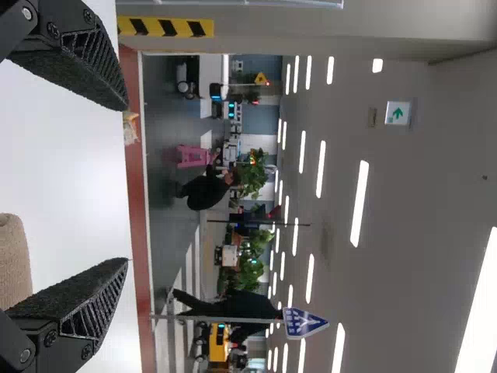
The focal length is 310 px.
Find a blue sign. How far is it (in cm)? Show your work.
Pixel: (304, 322)
Edge pixels: (284, 323), (328, 323)
Apparent size = 328 - 284 = 44 px
Actual size ~ 48.3 cm
Distance = focal length * actual size / apparent size = 310 * 48.3 / 44 = 340.3 cm
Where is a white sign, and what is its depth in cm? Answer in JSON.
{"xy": [399, 113], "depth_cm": 302.1}
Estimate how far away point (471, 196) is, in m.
2.237
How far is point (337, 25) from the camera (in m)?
1.964
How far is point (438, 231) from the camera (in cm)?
261.3
